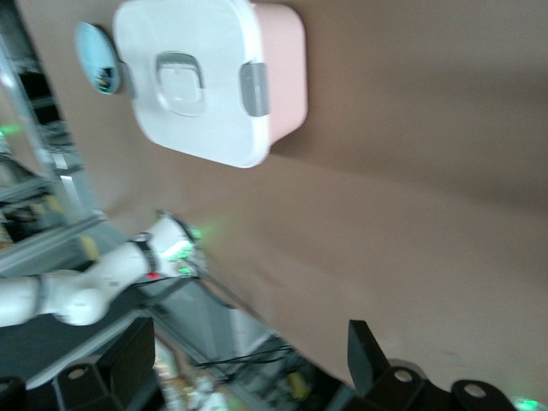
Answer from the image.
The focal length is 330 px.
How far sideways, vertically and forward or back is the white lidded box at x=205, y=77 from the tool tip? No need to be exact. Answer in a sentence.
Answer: The white lidded box at x=205, y=77 is 0.09 metres left, 0.21 metres up and 0.34 metres forward.
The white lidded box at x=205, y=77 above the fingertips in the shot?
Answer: Yes.
